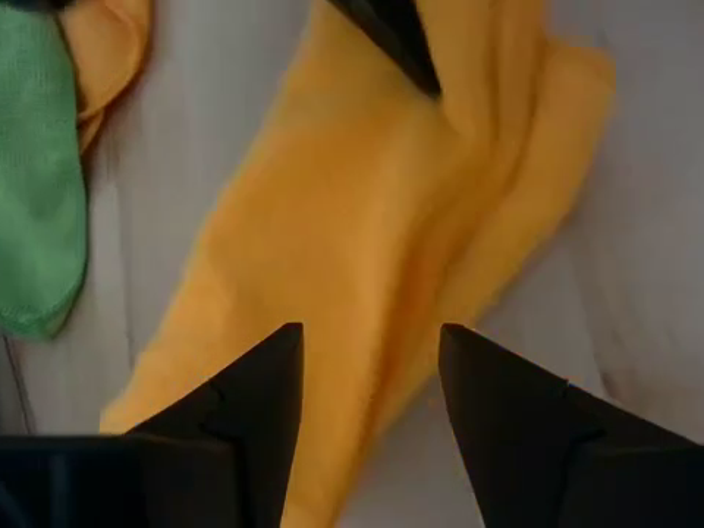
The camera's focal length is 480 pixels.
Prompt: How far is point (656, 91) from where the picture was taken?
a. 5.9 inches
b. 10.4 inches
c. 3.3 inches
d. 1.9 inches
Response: a.

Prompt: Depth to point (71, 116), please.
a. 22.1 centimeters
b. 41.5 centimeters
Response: a.

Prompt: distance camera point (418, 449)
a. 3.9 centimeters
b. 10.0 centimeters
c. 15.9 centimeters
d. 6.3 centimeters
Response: c.

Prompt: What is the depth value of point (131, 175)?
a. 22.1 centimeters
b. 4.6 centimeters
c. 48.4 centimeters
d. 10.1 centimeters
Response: a.

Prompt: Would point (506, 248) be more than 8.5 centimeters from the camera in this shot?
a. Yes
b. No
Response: a.

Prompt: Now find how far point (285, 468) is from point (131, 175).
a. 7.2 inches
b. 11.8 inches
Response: a.

